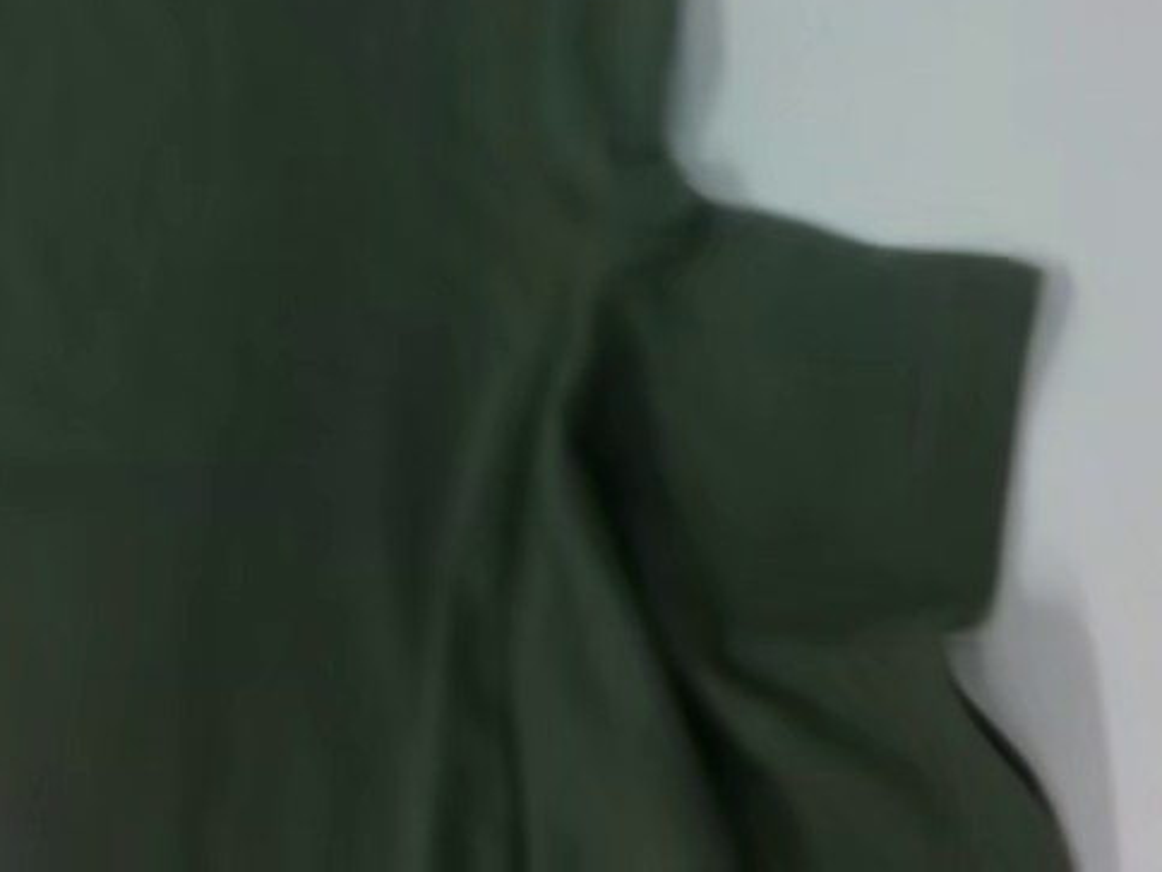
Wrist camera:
> What's the actual width across the sleeve at x=810, y=390 (metres)? Reply in plain English.
Width-wise, the sleeve at x=810, y=390 comes in at 0.097m.
> Please report the distance between the lens and the sleeve at x=810, y=390. Report lengths in metres. Reply in plain English.
The estimated depth of the sleeve at x=810, y=390 from the camera is 0.334m.
